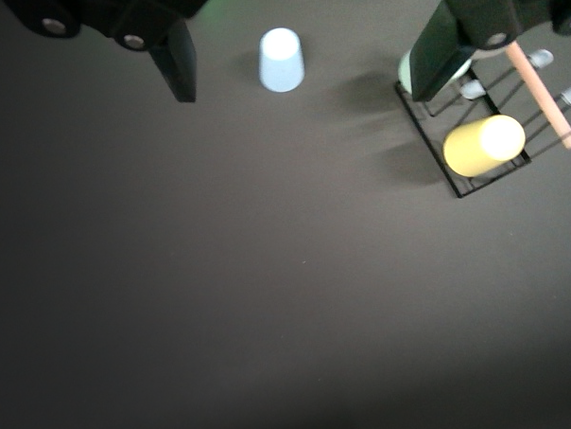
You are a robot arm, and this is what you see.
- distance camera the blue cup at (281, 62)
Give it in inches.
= 23
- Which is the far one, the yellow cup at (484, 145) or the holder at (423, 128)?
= holder
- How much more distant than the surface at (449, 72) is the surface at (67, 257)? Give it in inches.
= 19
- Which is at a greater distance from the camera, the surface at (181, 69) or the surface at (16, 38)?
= surface at (16, 38)
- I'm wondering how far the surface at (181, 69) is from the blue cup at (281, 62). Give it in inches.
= 19
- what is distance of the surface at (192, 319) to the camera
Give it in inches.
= 23
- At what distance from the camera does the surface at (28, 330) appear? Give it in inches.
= 23
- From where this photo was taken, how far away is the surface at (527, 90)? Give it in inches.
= 25
